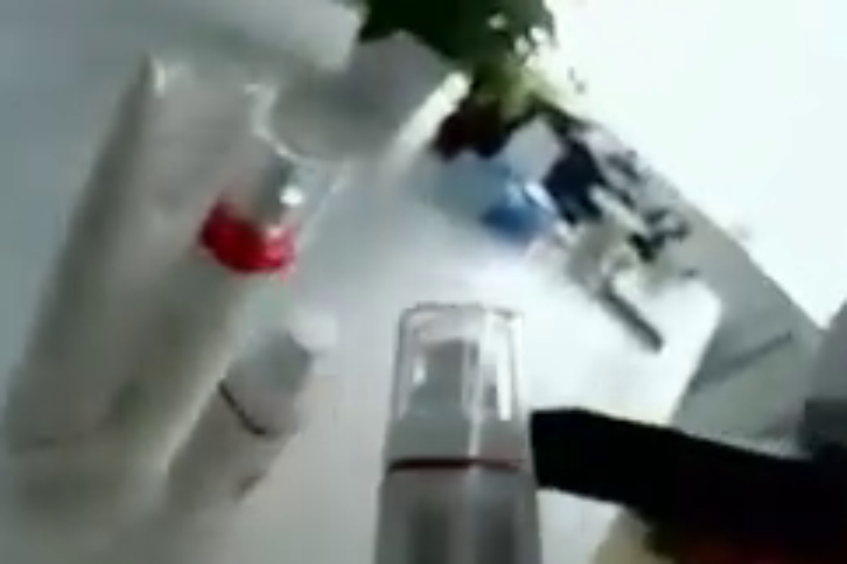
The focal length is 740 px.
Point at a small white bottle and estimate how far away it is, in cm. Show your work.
Pixel: (260, 404)
Opposite edges: (218, 389), (290, 440)
Size in pixels = √((290 − 218)² + (440 − 389)²) = 88 px
Actual size ≈ 3.2 cm
Depth = focal length × actual size / size in pixels = 740 × 3.2 / 88 = 26.9 cm
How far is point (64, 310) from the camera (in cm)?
21.3
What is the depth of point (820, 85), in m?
1.939
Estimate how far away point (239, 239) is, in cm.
25.3
